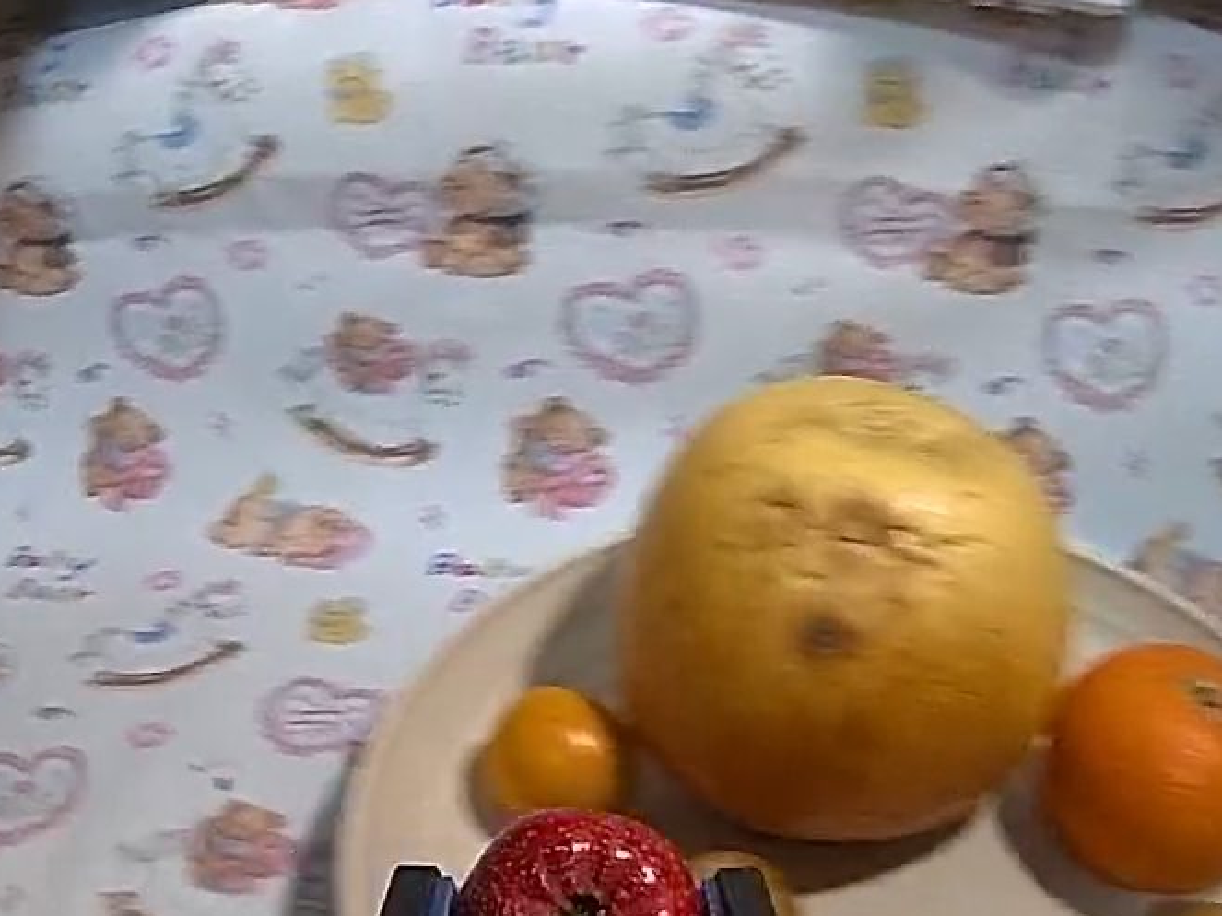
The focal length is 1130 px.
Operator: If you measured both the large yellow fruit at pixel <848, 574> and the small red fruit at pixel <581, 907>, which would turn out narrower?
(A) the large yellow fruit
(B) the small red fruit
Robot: (B)
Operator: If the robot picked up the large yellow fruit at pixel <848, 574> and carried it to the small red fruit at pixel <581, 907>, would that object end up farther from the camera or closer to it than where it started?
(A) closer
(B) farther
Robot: (A)
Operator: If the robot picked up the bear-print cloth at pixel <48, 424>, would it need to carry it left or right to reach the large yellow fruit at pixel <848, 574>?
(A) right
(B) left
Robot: (A)
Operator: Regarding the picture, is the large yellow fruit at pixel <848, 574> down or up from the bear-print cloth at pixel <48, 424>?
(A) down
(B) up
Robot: (A)
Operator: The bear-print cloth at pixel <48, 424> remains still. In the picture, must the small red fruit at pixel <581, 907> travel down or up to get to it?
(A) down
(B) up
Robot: (B)
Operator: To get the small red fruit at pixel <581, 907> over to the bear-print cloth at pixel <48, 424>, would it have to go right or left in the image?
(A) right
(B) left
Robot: (B)
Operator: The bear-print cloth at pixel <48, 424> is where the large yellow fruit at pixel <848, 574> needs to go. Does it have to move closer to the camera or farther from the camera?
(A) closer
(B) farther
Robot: (B)
